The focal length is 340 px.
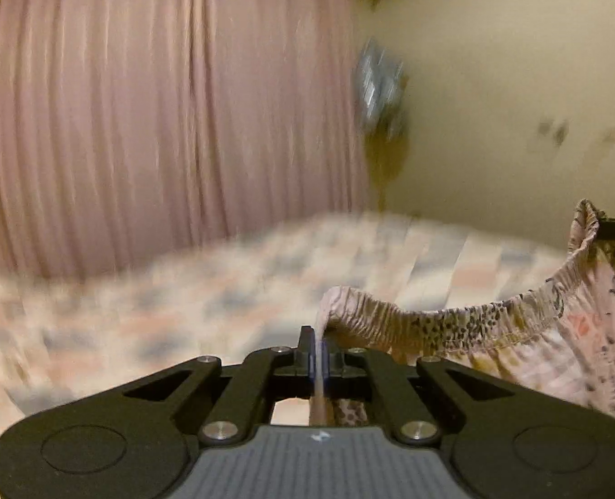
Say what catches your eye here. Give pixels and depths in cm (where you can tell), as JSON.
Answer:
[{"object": "bed", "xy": [191, 297], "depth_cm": 83.4}, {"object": "pants", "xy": [567, 362]}]

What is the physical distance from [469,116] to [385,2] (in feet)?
3.853

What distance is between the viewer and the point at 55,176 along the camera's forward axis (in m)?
1.329

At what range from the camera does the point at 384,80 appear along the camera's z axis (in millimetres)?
1905

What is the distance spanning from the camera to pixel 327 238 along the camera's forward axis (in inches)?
48.05

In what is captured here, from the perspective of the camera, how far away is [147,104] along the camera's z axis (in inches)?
59.46

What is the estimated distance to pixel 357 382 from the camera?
0.309 ft

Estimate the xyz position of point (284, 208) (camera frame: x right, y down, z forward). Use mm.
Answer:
(-142, -260, 2084)

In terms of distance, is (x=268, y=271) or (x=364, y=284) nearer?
(x=364, y=284)

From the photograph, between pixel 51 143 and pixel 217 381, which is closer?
pixel 217 381

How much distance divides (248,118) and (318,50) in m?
0.709

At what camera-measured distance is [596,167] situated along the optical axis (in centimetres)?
122.3

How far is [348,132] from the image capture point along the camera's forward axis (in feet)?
7.100

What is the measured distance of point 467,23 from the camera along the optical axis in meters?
1.588

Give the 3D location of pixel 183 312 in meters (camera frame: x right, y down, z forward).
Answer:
(-0.300, 0.152, 0.761)

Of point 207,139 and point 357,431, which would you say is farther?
point 207,139

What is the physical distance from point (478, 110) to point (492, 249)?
1.337 meters

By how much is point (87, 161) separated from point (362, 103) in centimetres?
167.9
